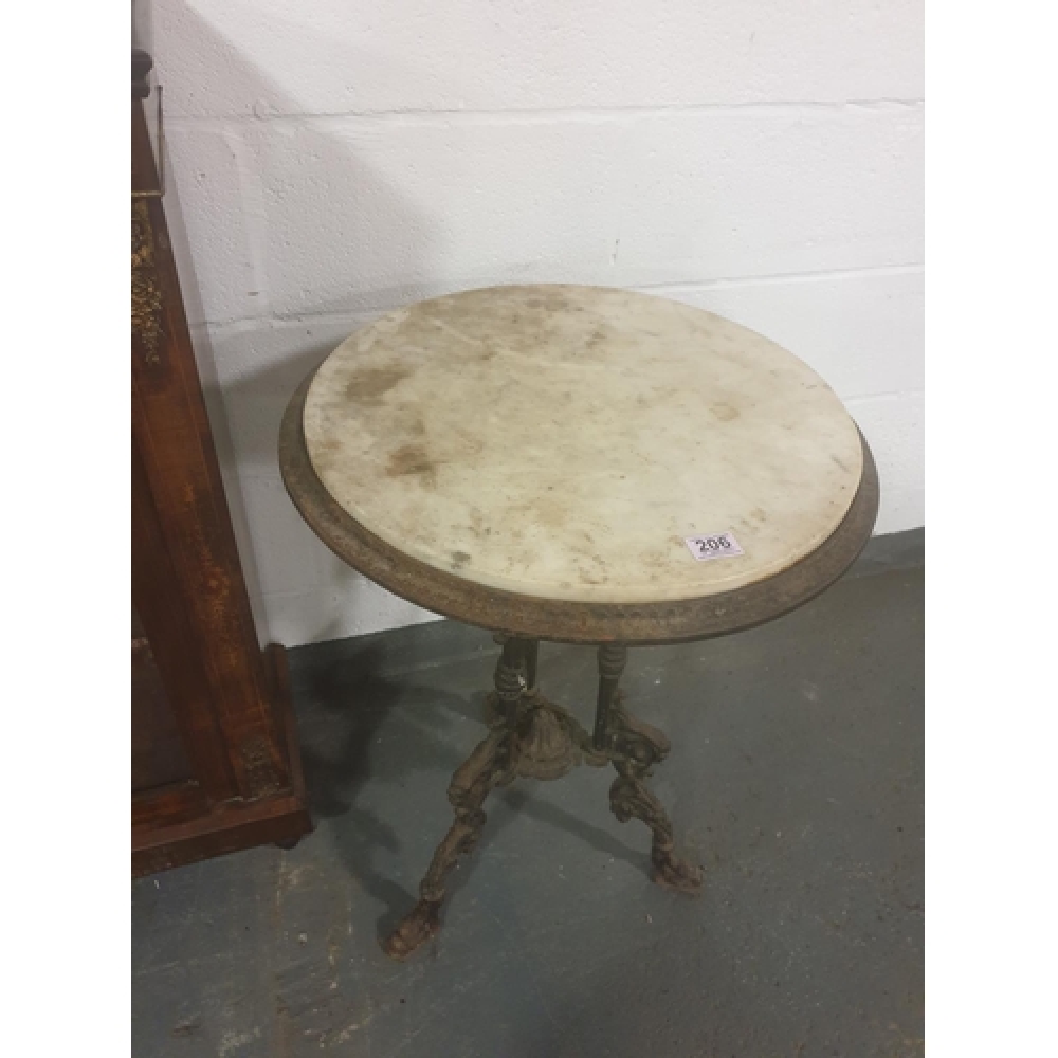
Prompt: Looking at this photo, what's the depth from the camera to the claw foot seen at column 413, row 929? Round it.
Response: 164 cm

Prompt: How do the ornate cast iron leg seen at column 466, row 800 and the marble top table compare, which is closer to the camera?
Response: The marble top table

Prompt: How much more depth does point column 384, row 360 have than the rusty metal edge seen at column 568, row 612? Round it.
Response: 22 cm

